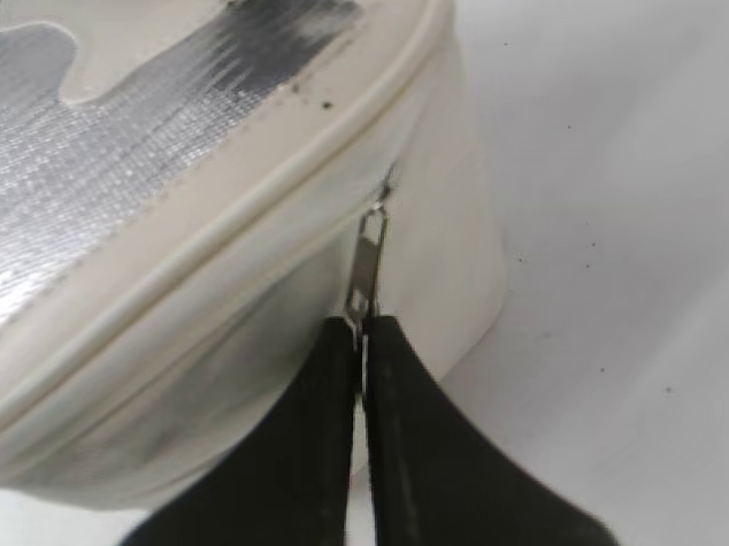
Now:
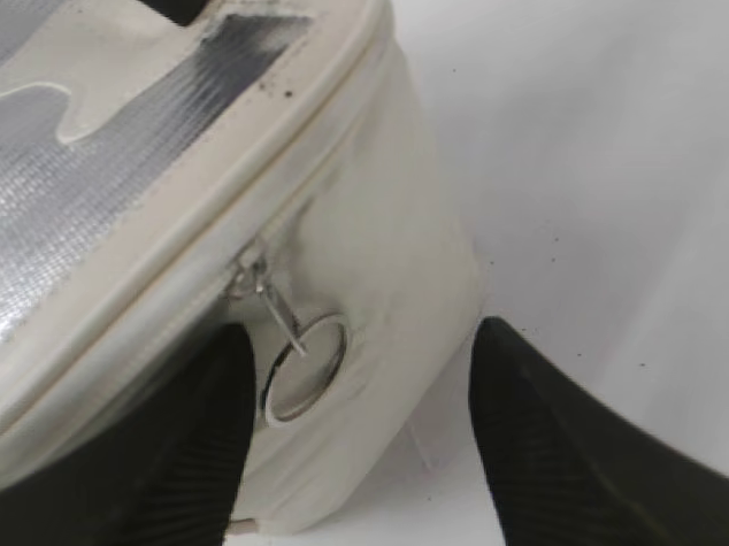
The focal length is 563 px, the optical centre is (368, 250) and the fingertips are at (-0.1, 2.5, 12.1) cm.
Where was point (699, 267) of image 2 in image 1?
out of view
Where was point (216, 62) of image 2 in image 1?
[244, 37]
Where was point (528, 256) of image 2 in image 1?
[560, 259]
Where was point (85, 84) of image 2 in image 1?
[94, 33]
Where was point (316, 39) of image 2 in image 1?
[364, 39]
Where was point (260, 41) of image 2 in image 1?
[296, 20]
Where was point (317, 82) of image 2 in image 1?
[363, 99]
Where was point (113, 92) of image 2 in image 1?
[124, 51]
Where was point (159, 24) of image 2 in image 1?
out of view
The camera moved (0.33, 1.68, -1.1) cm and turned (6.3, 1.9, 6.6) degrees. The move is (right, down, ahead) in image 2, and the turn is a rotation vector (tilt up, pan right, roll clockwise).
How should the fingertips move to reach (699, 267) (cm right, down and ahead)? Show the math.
Same point in image 1: out of view, so can't triangulate
Depth ≈ 21.4 cm
Right of the camera = (x − centre x) × depth ÷ focal length = (699 − 368) × 21.4 ÷ 563 = 12.6 cm
Down from the camera = (y − centre y) × depth ÷ focal length = (267 − 250) × 21.4 ÷ 563 = 0.6 cm
From the fingertips = (right, down, depth) − fingertips = (12.6, 0.6, 21.4) − (-0.1, 2.5, 12.1) = (12.7, -1.9, 9.3) cm
Would the fingertips close on that exact spot? no
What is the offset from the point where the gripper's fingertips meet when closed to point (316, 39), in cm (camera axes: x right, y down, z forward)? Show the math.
Same point in image 1: (364, 39)
Lens distortion: small
Corrected for the turn = (364, 39) rotated by (-6.3, -1.9, -6.6) degrees = (326, 110)
Shift in y = 110 − 39 = 71 px
Pixels from centre = 110 − 250 = -140 px
Depth = (focal length × move down − pixels from centre × move ahead) ÷ shift = (563 × 1.68 − (-140) × (-1.1)) ÷ 71 = (945.84 − 154) ÷ 71 = 791.84 ÷ 71 = 11.2 cm
Right of the camera = (x − centre x) × depth ÷ focal length = (316 − 368) × 11.2 ÷ 563 = -1.0 cm
Down from the camera = (y − centre y) × depth ÷ focal length = (39 − 250) × 11.2 ÷ 563 = -4.2 cm
From the fingertips = (right, down, depth) − fingertips = (-1.0, -4.2, 11.2) − (-0.1, 2.5, 12.1) = (-0.9, -6.7, -0.9) cm
Would the fingertips close on that exact spot? no
